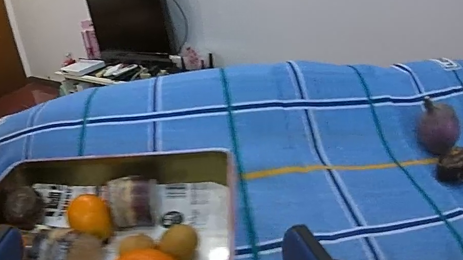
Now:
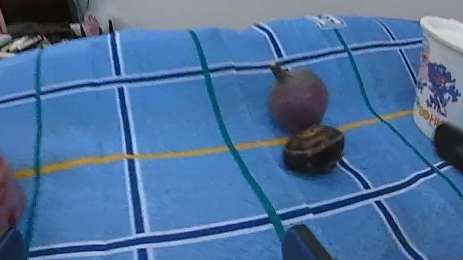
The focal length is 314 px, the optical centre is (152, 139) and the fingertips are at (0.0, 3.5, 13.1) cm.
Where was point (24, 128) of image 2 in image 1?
[218, 138]
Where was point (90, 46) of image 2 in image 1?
[270, 71]
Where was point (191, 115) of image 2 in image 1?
[363, 137]
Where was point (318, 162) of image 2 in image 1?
[462, 175]
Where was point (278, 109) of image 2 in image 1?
[429, 134]
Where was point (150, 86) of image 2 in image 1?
[329, 110]
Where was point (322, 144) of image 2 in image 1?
out of view
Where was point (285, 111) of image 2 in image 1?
[436, 136]
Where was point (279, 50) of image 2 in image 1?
[419, 87]
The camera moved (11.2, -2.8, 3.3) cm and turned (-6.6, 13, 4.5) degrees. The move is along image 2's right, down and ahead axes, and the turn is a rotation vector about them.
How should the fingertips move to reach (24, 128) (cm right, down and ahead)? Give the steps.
Same point in image 1: (218, 138)
Lens distortion: too large to triangulate
Depth by eye ~ 27.2 cm
Right of the camera ~ -11.8 cm
Down from the camera ~ -0.9 cm
From the fingertips = (right, down, depth) - fingertips = (-11.8, -0.9, 27.2) - (0.0, 3.5, 13.1) = (-11.8, -4.4, 14.1) cm
If I closed now, would that point be between the fingertips? no
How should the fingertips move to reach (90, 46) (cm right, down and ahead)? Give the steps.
Same point in image 1: (270, 71)
Lens distortion: too large to triangulate
Depth by eye ~ 29.6 cm
Right of the camera ~ -6.2 cm
Down from the camera ~ -9.2 cm
From the fingertips = (right, down, depth) - fingertips = (-6.2, -9.2, 29.6) - (0.0, 3.5, 13.1) = (-6.2, -12.7, 16.5) cm
If I closed now, would that point be between the fingertips? no
